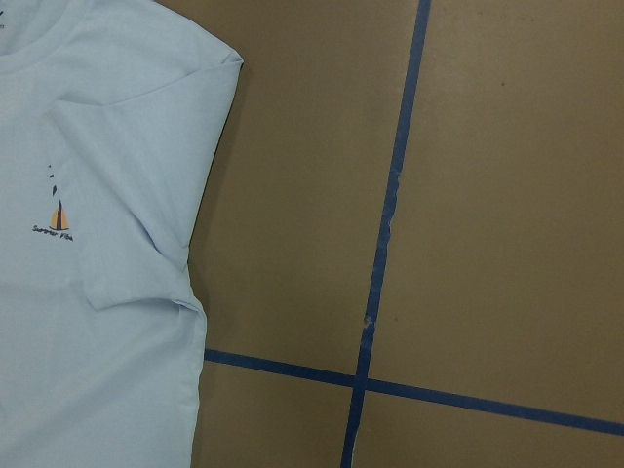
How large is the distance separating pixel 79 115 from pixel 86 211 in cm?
8.5

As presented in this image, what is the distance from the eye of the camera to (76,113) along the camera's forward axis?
39.9 centimetres

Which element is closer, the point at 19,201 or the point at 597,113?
the point at 597,113

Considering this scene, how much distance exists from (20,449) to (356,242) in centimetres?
33.9

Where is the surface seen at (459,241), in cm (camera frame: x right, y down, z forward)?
(12.1, 0.7, 37.3)

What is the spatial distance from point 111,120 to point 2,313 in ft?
0.635

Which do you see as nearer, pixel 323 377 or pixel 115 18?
pixel 323 377

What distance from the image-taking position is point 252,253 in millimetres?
384

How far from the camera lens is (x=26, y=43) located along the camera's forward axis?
40.6 cm

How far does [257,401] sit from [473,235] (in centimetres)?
22.7

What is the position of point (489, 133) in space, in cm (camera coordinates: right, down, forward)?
(14.7, -8.3, 37.6)

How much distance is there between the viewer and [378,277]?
37.6cm

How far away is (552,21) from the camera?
0.377 meters

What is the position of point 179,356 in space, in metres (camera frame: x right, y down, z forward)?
(-0.111, 0.103, 0.377)

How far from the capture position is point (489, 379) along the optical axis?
1.204 ft

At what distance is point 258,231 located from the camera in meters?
0.385

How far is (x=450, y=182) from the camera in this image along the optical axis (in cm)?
37.6

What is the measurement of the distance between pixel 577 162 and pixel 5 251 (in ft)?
1.622

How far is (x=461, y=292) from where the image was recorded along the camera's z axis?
371 millimetres

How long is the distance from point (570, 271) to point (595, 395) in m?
0.101
